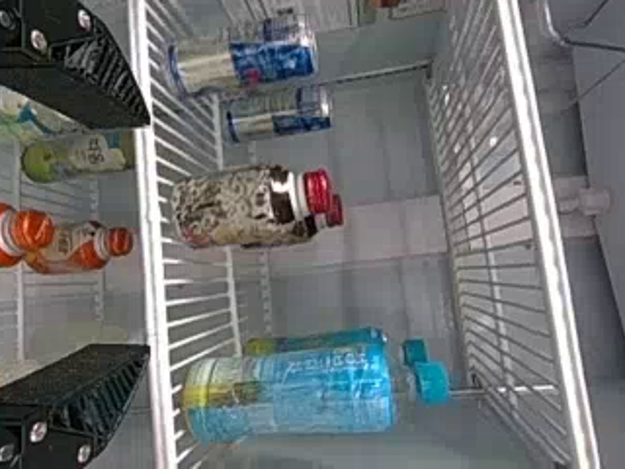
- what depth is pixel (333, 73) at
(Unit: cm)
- 61.7 cm
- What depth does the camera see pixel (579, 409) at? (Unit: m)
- 0.271 m
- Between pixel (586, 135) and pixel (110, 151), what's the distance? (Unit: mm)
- 633 mm
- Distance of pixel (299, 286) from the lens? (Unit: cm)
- 65.8 cm
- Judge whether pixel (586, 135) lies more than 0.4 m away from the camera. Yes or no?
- yes
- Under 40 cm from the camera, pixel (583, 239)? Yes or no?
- no
